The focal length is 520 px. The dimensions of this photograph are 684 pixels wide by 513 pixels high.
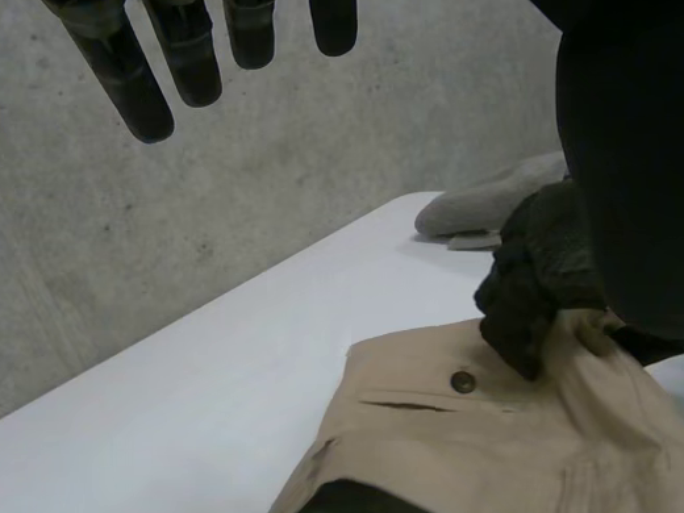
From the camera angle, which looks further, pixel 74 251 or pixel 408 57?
pixel 408 57

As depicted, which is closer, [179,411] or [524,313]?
[524,313]

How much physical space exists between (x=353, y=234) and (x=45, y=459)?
52.8 centimetres

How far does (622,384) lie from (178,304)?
58.7 centimetres

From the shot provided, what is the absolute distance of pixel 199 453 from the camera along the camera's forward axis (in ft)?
1.372

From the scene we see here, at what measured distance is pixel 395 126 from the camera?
3.259ft

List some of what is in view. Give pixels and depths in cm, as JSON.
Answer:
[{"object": "garment", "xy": [509, 463], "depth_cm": 28.2}]

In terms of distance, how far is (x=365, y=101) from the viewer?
3.064 feet

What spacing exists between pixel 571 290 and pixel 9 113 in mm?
602

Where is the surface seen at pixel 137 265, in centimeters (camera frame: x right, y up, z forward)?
(-26.8, -1.1, 68.1)

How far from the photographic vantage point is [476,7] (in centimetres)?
114.0

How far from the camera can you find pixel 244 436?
421mm

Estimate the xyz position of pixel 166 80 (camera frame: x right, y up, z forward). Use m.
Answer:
(-0.232, 0.232, 0.684)

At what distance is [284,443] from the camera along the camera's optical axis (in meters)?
0.398

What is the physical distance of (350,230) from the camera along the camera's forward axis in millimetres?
886

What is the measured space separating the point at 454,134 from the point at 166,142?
0.654 m

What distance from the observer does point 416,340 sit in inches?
16.22

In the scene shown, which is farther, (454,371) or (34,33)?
(34,33)
